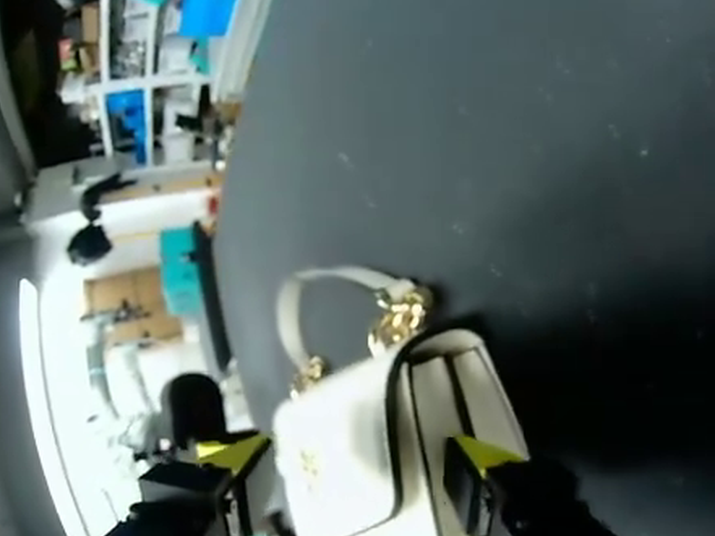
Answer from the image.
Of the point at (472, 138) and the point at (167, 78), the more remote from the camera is the point at (167, 78).
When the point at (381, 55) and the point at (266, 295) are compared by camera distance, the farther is the point at (266, 295).
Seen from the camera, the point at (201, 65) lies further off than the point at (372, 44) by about 1.658 m.
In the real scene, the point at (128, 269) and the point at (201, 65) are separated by 2.176 m, point to point.
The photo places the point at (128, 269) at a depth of 2.955 m.
